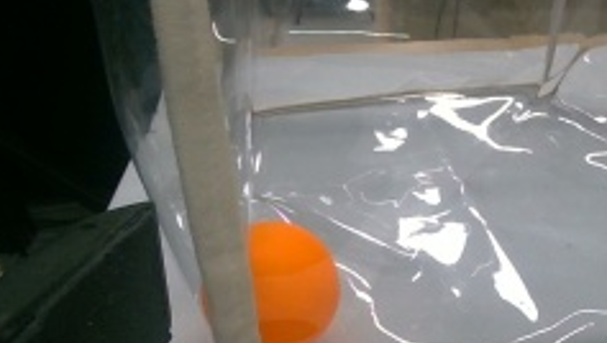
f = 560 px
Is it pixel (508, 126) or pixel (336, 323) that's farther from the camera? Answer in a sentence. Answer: Of pixel (508, 126) and pixel (336, 323), the more remote from the camera is pixel (508, 126).
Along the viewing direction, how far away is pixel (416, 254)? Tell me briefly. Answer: Along the camera's viewing axis, pixel (416, 254) is 22 cm out.
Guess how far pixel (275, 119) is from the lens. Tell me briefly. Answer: The picture puts pixel (275, 119) at a depth of 34 cm.
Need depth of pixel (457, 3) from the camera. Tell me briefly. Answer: Along the camera's viewing axis, pixel (457, 3) is 52 cm out.
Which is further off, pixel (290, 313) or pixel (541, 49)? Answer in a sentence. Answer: Between pixel (290, 313) and pixel (541, 49), the more distant from the lens is pixel (541, 49).
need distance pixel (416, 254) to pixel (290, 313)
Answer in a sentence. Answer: Taking depth into account, pixel (416, 254) and pixel (290, 313) are 7 cm apart.
